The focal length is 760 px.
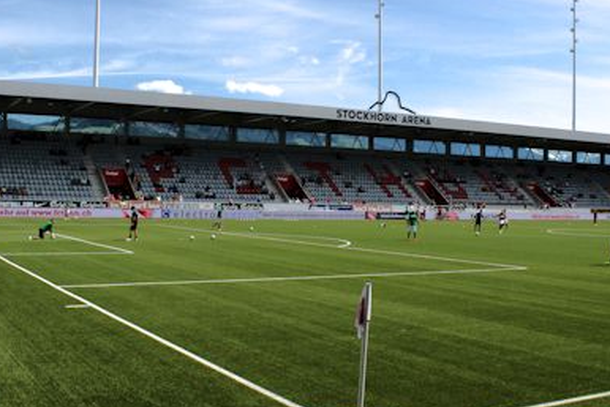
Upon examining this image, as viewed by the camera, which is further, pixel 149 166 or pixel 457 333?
pixel 149 166

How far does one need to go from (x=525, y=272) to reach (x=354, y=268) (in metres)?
5.30

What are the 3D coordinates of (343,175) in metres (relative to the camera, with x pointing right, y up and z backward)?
(4.07, 2.91, -79.74)

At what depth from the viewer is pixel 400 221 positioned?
6519 cm

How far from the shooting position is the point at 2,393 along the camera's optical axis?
8.64m

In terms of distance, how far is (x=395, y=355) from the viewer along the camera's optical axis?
36.6 feet

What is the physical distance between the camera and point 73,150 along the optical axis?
231ft

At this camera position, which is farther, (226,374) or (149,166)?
(149,166)

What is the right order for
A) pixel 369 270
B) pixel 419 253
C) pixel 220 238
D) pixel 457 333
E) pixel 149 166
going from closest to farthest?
pixel 457 333 < pixel 369 270 < pixel 419 253 < pixel 220 238 < pixel 149 166

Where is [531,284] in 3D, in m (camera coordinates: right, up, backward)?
(6.05, -2.17, -20.24)

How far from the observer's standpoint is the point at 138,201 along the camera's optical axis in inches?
2507

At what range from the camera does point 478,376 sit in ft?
32.7

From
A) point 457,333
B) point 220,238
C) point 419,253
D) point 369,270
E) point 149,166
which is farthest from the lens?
point 149,166

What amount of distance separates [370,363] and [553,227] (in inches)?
1987

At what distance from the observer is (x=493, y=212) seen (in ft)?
249

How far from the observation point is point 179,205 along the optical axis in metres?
62.2

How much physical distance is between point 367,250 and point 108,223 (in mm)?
25576

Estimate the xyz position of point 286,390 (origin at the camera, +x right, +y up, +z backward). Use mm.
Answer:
(-218, -2244, -9103)

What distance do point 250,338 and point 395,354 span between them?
2437 millimetres

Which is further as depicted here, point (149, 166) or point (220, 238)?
point (149, 166)

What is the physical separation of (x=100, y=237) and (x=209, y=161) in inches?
1544

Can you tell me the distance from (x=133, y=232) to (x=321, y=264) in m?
14.9

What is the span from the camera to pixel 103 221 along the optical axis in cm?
5372
